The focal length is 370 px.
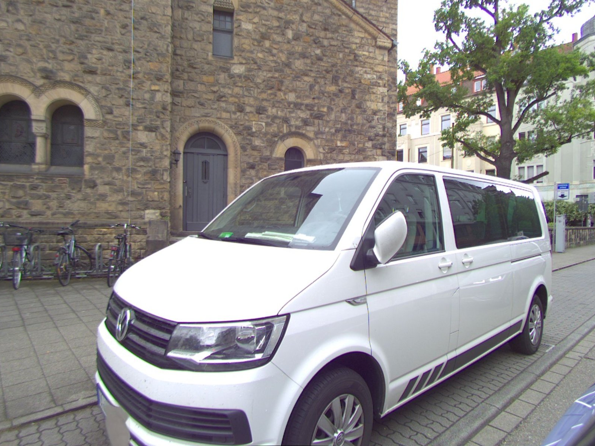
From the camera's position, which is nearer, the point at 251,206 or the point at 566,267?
the point at 251,206

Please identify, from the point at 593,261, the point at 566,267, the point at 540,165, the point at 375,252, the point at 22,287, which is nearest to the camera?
the point at 375,252

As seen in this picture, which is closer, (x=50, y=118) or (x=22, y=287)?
(x=22, y=287)

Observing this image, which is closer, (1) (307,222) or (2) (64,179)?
(1) (307,222)

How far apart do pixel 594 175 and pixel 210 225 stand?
42.9 meters

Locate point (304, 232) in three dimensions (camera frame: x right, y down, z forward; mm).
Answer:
(44, 56, 2357)

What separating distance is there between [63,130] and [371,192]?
8.79m

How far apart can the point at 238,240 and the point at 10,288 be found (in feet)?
20.9

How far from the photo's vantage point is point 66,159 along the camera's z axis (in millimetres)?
8545

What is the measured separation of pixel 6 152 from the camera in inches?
322

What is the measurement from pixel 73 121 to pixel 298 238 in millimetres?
8549

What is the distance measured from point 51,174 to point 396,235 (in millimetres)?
8108

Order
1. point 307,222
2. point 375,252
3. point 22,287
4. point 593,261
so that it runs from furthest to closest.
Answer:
1. point 593,261
2. point 22,287
3. point 375,252
4. point 307,222

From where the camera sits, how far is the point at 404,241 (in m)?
3.11

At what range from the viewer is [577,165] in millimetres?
36543

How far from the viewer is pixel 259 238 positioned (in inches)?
95.9

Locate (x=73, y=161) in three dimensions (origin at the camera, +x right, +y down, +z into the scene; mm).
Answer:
(-5279, -1397, 8569)

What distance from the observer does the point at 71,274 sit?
750 cm

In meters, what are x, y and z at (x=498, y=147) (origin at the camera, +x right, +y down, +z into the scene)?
(17.45, -6.35, 32.40)

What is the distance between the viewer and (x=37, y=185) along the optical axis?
26.3 ft

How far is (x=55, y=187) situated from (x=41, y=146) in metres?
0.94

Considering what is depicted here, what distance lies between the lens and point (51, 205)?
26.6 feet

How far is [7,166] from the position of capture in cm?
807
